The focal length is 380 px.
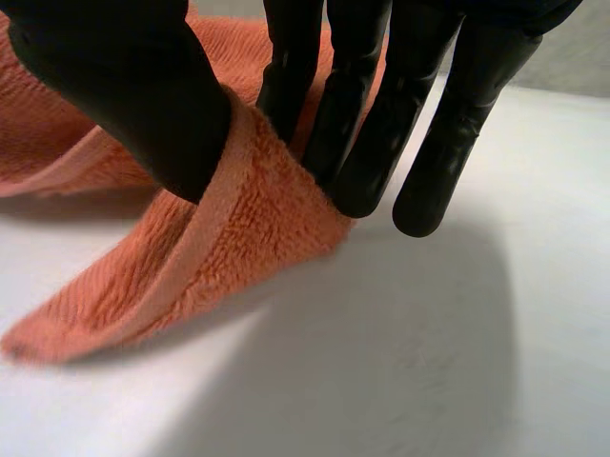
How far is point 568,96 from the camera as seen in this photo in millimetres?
479

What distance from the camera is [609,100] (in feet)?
1.564

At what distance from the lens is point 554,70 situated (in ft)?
1.660

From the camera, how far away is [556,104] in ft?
1.493

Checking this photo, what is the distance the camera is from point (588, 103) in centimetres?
46.1

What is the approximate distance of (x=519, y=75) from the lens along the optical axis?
0.522 metres
